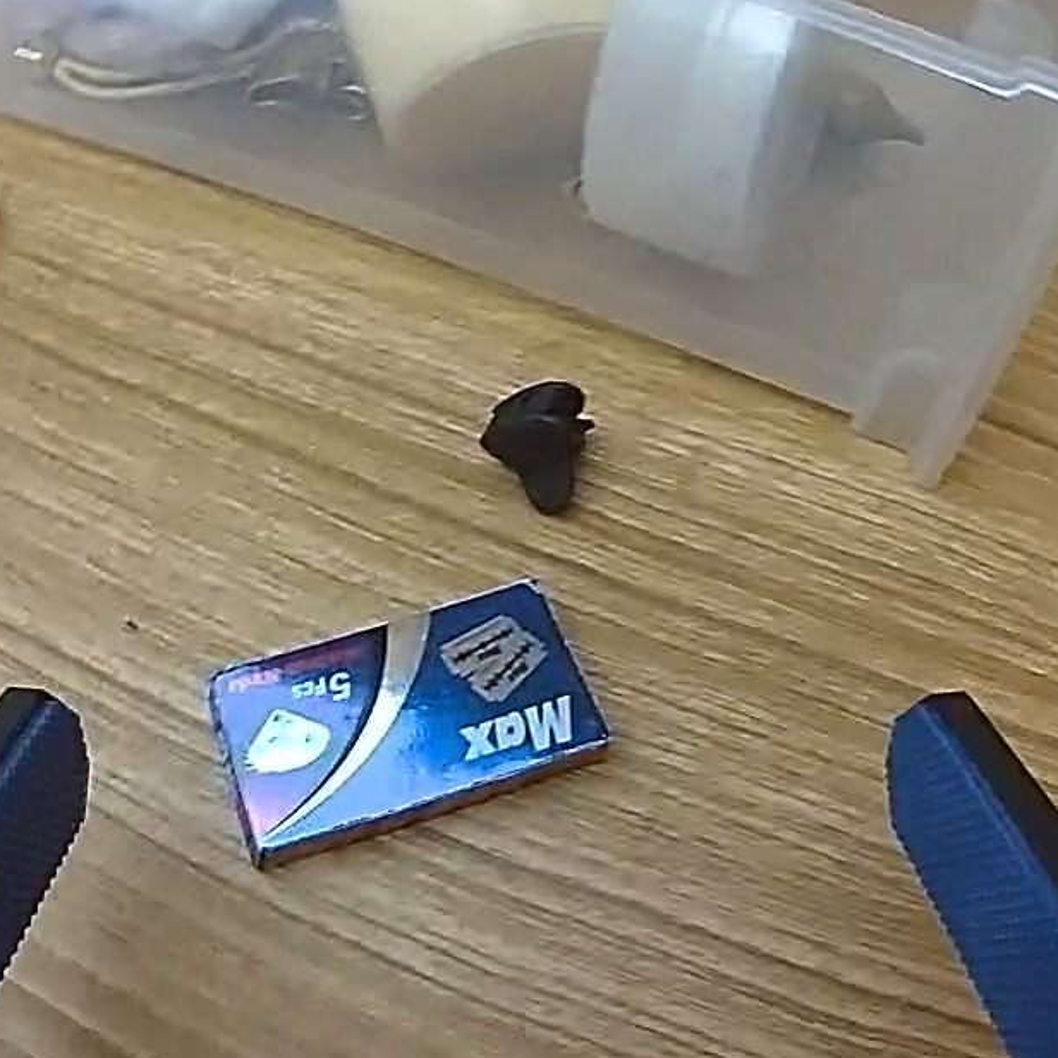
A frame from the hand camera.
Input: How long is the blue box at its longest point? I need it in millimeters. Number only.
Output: 48
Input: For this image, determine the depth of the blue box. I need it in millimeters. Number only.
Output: 132
